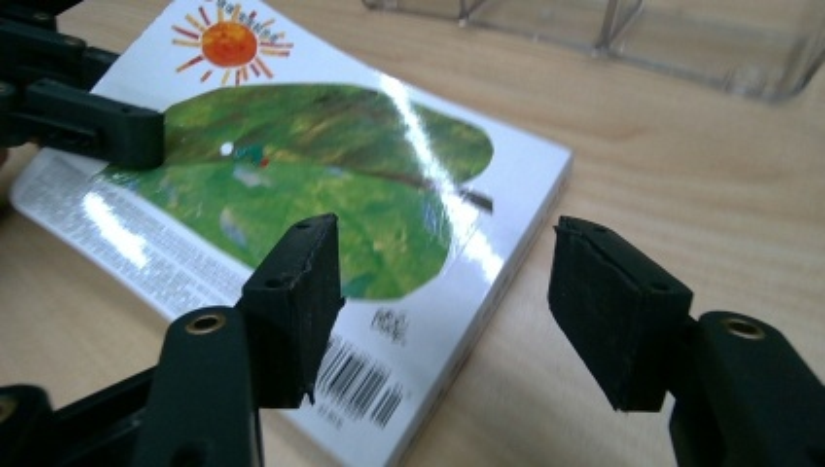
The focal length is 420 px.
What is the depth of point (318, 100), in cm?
17.7
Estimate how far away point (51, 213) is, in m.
0.161
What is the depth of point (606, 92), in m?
0.196
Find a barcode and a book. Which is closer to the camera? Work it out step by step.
Barcode: pixel (353, 376), depth ≈ 12.5 cm
Book: pixel (304, 137), depth ≈ 17.0 cm
Comparison: 12.5 < 17.0
Closer to the camera: barcode
